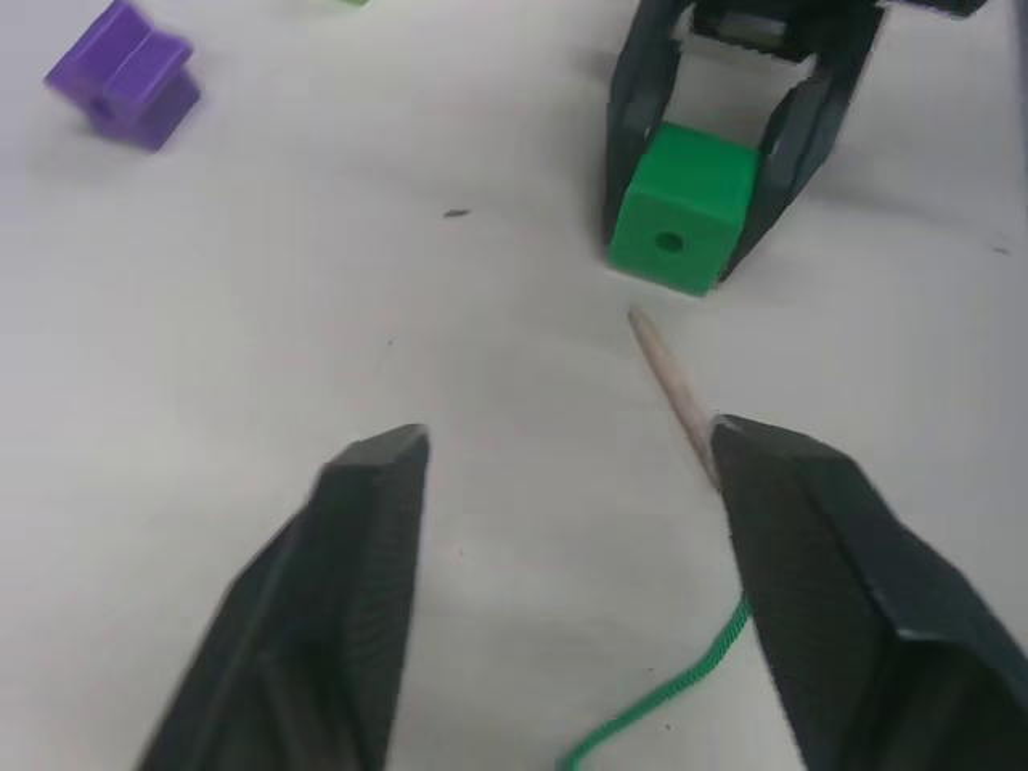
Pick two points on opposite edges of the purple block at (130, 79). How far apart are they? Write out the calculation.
True span: about 3.6 cm
Endpoints: (92, 123), (170, 35)
Span in the image = sqrt((170 - 92)^2 + (123 - 35)^2) = 118 px
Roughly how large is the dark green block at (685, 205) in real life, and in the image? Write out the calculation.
True span: about 3.9 cm
Endpoints: (660, 282), (709, 135)
Span in the image = sqrt((709 - 660)^2 + (282 - 135)^2) = 155 px
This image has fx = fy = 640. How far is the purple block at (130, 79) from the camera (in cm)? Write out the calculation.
Distance = focal length * true span / span in the image = 640 * 3.6 / 118 = 19.5 cm
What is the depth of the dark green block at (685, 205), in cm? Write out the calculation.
Distance = focal length * true span / span in the image = 640 * 3.9 / 155 = 16.1 cm
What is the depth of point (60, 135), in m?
0.207
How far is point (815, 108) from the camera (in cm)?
15.6
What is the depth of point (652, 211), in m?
0.154
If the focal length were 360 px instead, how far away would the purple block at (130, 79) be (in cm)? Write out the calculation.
Distance = focal length * true span / span in the image = 360 * 3.6 / 118 = 11.0 cm
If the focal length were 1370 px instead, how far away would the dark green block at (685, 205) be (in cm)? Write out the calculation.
Distance = focal length * true span / span in the image = 1370 * 3.9 / 155 = 34.5 cm
